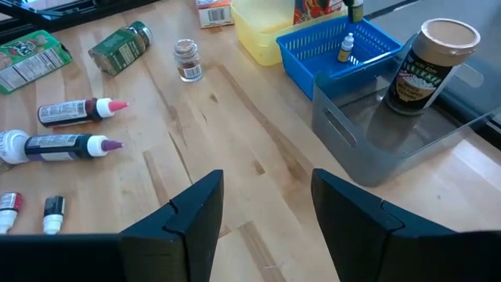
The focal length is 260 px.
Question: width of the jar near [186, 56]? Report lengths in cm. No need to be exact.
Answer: Roughly 4 centimetres.

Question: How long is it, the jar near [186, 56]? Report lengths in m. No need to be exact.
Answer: It's about 0.07 metres long.

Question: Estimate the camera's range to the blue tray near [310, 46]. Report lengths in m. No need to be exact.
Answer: Around 0.42 metres.

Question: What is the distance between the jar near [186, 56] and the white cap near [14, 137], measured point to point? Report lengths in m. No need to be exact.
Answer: That's roughly 0.25 metres.

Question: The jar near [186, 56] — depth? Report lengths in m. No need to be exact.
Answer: Maybe 0.39 metres.

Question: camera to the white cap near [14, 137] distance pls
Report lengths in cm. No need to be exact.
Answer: It's about 32 centimetres away.

